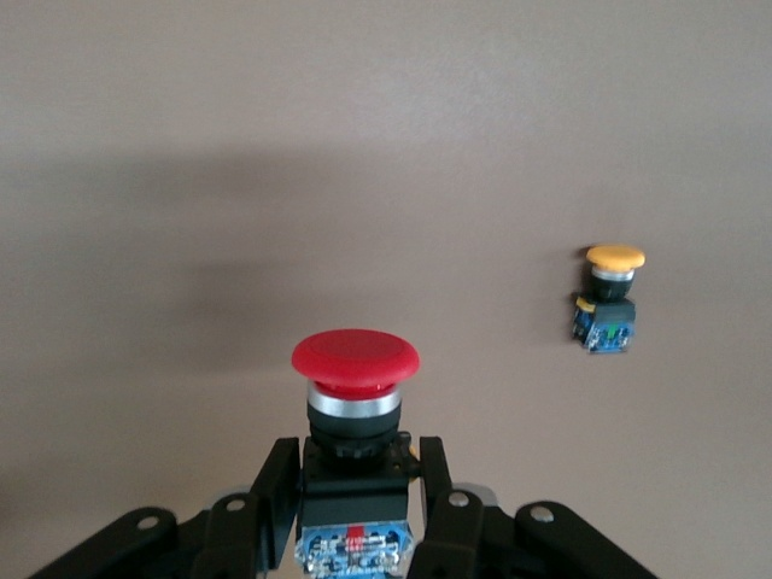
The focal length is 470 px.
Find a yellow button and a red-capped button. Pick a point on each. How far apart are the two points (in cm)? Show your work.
Yellow button: at (612, 258), depth ~ 32.7 cm
Red-capped button: at (355, 364), depth ~ 13.4 cm
Gap across the image ~ 17.3 cm
Depth gap = 32.7 - 13.4 = 19.3 cm
Distance = sqrt(gap across the image**2 + depth gap**2) = sqrt(17.3**2 + 19.3**2) = 25.9 cm
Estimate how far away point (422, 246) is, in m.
0.34
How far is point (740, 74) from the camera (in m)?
0.32
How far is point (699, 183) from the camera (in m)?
0.34
